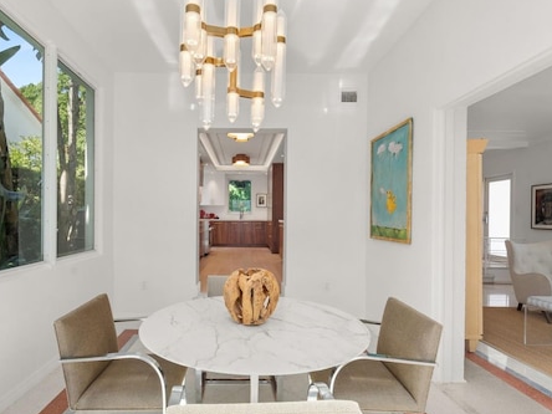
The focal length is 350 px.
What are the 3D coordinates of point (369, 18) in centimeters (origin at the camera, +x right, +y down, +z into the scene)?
(77, -159, 321)

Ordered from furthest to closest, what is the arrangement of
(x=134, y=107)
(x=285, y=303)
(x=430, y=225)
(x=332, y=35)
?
1. (x=134, y=107)
2. (x=332, y=35)
3. (x=430, y=225)
4. (x=285, y=303)

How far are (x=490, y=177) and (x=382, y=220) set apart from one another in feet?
18.0

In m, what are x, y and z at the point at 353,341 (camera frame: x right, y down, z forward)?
(0.33, 0.58, 1.55)

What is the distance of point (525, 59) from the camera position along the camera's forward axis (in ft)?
6.73

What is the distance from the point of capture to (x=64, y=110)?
3.07m

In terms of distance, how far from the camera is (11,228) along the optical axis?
2.27 metres

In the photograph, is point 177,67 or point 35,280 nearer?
point 35,280

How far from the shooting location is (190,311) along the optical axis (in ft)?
6.24

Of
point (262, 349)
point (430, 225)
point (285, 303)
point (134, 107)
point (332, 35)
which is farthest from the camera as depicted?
point (134, 107)

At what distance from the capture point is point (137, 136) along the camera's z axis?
4154 mm

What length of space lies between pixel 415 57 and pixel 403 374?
2625mm

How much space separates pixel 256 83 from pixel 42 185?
1.89 m

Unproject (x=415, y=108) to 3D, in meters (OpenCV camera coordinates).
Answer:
(1.16, -0.82, 3.21)

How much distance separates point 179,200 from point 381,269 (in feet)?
7.93

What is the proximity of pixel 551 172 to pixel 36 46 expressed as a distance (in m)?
7.78

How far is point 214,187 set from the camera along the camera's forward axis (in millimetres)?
11719

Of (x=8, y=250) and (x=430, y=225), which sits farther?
(x=430, y=225)

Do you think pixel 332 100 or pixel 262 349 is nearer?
pixel 262 349

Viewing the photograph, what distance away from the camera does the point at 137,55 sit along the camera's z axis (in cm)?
375

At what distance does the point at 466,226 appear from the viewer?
326cm

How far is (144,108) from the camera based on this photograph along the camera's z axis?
418 cm

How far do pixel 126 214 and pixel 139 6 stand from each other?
2226mm
